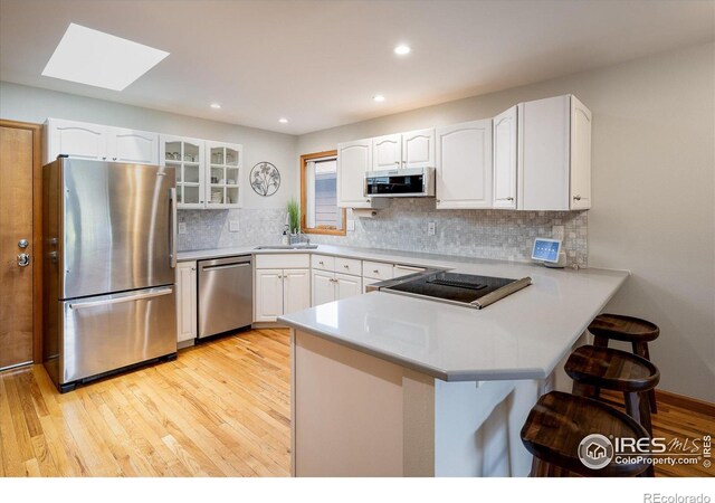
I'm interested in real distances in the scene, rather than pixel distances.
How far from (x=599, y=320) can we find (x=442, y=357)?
165 cm

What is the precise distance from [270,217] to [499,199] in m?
3.07

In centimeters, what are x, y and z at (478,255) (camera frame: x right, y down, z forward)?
(112, 4, 363)

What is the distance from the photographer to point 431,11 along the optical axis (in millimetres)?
2123

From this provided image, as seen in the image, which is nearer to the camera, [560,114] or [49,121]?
[560,114]

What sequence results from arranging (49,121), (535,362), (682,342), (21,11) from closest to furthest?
(535,362) < (21,11) < (682,342) < (49,121)

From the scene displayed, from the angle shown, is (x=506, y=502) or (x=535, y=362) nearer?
(x=506, y=502)

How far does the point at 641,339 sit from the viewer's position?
81.9 inches

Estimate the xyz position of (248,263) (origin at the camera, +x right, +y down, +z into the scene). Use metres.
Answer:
(-1.17, 0.13, 4.24)

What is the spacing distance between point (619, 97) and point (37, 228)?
4788 millimetres

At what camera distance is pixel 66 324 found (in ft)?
9.62

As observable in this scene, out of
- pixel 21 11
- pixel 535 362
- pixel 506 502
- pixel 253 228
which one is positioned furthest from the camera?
pixel 253 228

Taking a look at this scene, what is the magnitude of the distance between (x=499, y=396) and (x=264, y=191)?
412cm

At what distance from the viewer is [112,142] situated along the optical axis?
137 inches

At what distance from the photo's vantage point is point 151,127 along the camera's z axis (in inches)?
159

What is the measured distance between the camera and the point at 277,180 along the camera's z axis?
17.1ft

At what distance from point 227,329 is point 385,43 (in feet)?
10.0

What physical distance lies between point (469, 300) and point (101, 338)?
9.41 feet

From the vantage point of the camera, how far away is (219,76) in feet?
10.2

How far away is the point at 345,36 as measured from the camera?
242cm

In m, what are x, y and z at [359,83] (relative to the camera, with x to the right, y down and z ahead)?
(0.01, -1.39, 3.26)

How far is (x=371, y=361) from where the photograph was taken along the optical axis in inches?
54.1

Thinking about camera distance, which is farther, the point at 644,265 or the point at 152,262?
the point at 152,262
